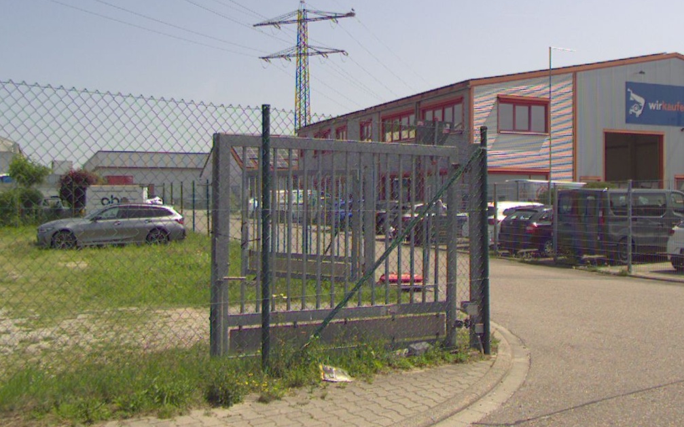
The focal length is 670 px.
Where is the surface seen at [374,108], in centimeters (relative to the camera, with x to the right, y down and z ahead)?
(187, -590, 3891)

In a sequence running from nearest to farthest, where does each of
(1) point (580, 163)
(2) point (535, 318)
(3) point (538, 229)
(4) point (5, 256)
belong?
(2) point (535, 318), (4) point (5, 256), (3) point (538, 229), (1) point (580, 163)

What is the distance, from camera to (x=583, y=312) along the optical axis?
9.09 meters

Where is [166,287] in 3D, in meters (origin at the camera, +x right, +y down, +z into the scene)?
(-3.09, 1.25, 11.68)

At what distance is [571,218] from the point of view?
18068 millimetres

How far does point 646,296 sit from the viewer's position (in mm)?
10760

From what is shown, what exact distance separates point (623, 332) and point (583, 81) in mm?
28298

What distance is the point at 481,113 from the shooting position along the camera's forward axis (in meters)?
31.1

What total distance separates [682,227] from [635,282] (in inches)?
168

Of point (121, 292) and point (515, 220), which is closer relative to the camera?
point (121, 292)

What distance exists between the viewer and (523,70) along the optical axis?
105 feet

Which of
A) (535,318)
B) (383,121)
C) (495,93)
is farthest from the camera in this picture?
(383,121)

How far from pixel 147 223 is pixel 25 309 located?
11.5 m

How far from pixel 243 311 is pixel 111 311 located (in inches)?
75.0

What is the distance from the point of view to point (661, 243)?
1662cm

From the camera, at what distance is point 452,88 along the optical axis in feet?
104

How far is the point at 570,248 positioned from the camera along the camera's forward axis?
17593 millimetres

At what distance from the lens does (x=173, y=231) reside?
2165 centimetres

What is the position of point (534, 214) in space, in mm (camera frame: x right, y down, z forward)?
(5261, 25, 18620)

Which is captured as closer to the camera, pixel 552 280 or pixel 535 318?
pixel 535 318

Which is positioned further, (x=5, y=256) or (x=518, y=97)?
(x=518, y=97)

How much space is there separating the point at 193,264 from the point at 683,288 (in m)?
9.90

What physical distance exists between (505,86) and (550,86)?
8.99 feet
